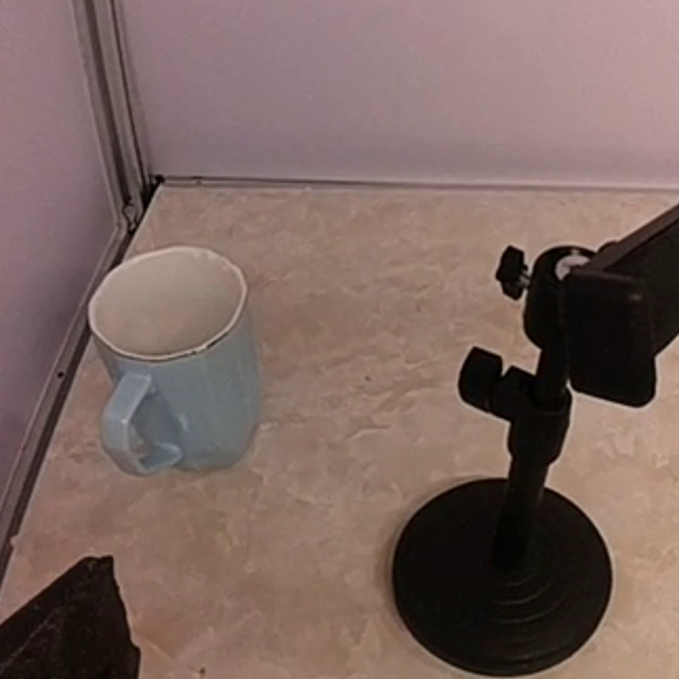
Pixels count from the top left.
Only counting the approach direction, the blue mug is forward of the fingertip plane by 266 mm.
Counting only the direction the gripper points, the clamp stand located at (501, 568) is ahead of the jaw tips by 170 mm.
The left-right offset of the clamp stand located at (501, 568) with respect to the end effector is 34 mm to the right.
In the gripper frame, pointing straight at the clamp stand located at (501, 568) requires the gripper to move down.
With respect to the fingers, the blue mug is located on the left.
